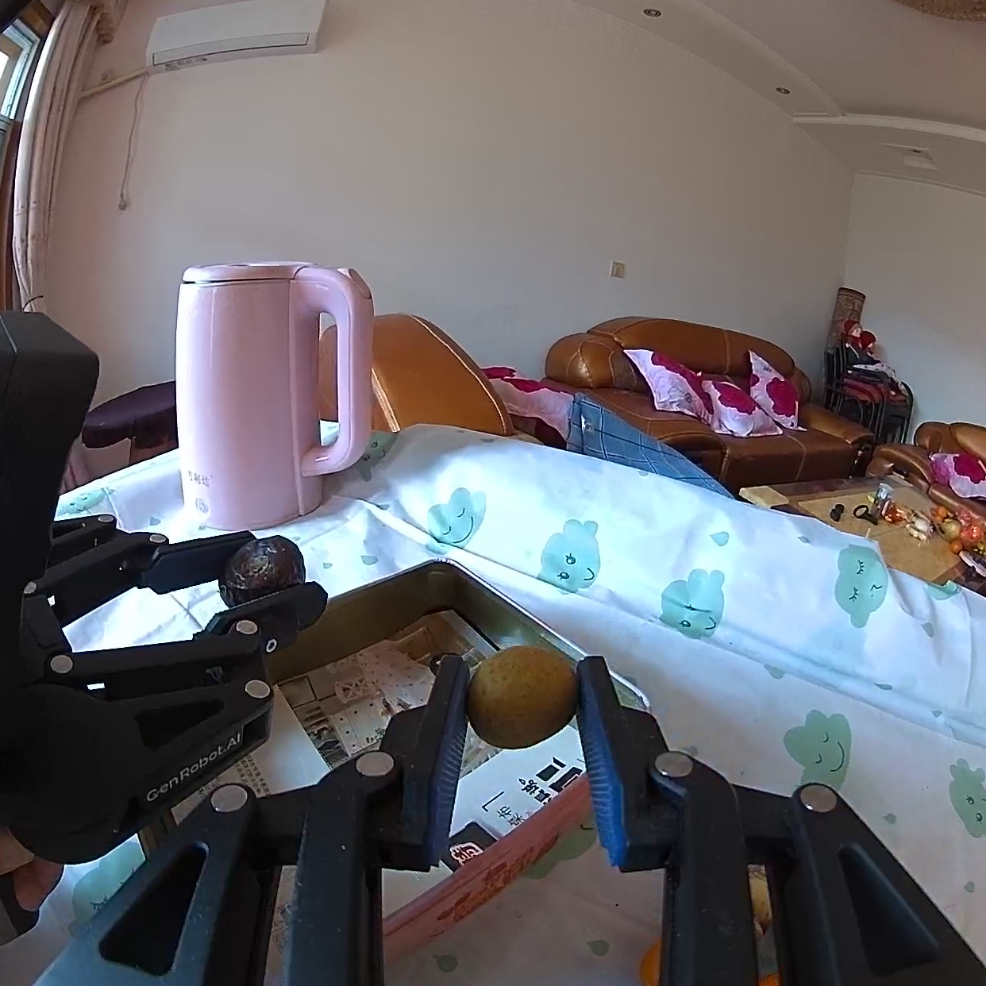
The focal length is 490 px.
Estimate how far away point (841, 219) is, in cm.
276.9
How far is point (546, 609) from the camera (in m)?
0.31
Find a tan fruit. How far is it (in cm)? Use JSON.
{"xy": [522, 706], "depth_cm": 10.4}
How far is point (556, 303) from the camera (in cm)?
229.3
